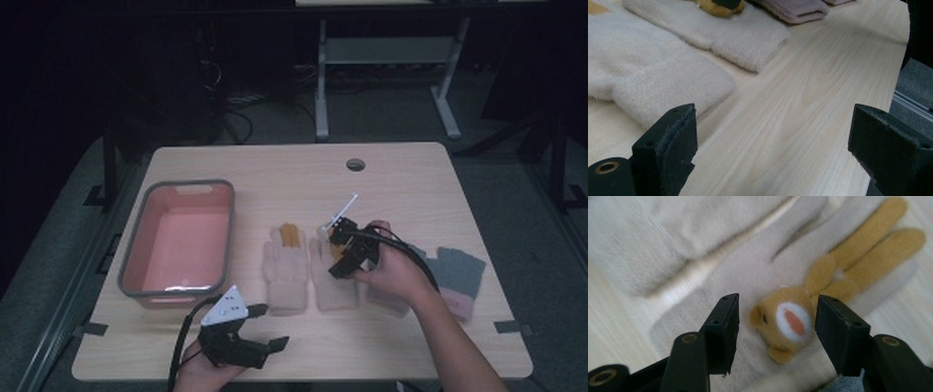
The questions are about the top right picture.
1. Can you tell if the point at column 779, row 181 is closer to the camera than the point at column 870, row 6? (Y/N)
Y
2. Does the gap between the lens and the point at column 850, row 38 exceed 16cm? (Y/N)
Y
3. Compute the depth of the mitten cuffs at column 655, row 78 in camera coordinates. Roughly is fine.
15cm
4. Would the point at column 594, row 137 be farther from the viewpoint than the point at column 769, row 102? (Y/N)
N
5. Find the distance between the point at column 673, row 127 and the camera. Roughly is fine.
7cm
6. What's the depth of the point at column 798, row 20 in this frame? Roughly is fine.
26cm
